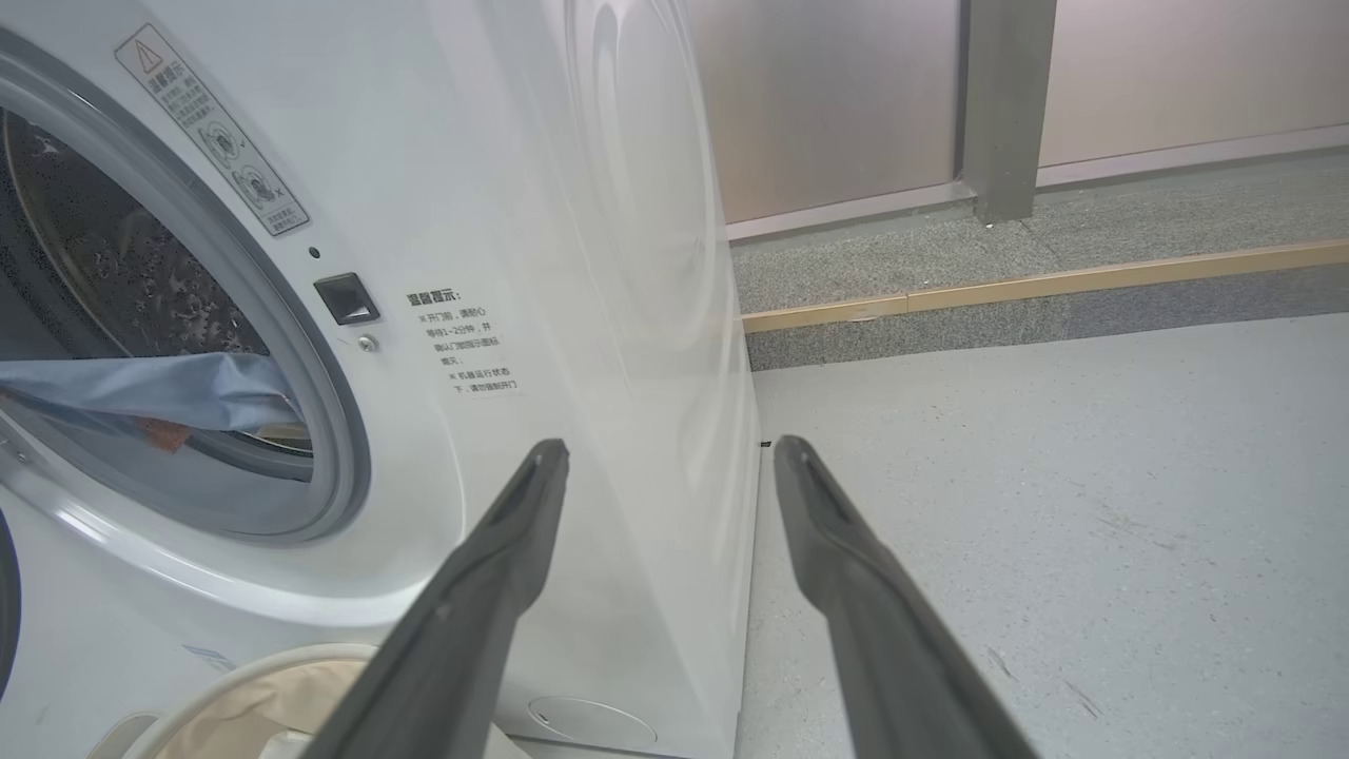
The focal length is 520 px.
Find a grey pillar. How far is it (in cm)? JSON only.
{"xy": [1007, 95], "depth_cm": 87.3}
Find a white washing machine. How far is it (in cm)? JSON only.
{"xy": [611, 264], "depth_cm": 26.2}
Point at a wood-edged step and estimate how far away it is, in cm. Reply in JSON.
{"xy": [1054, 279], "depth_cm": 79.4}
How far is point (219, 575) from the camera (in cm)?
43.1
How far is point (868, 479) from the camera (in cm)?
70.2
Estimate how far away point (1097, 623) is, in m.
0.484
